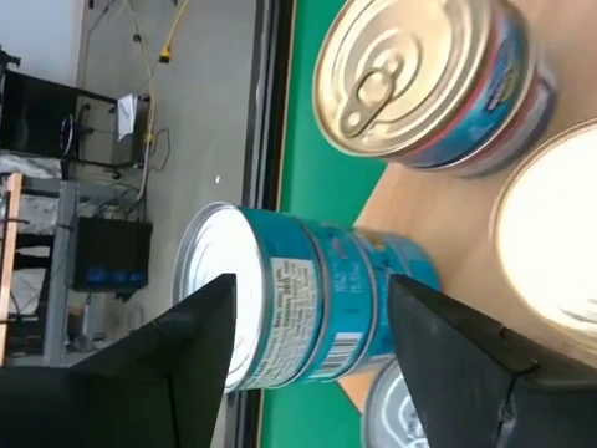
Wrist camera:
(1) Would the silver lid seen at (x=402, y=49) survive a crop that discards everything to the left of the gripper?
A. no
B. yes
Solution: B
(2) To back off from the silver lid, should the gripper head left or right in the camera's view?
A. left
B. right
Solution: A
